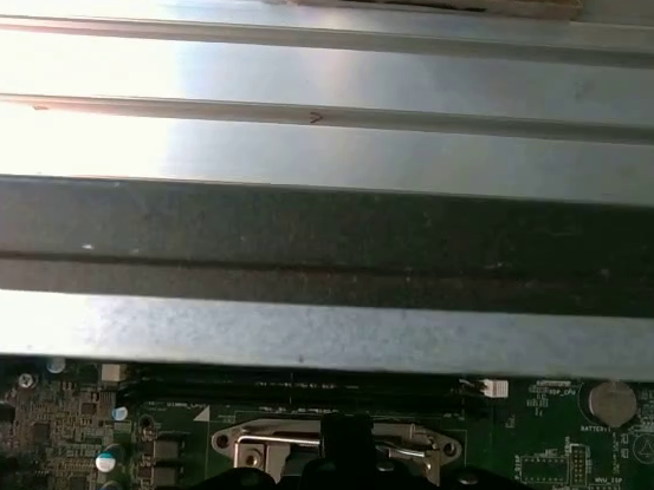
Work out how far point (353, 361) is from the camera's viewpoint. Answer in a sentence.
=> Its depth is about 1.9 inches.
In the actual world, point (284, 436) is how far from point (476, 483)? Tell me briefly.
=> approx 3.9 inches
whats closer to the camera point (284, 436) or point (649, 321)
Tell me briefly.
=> Point (649, 321), by the look of it.
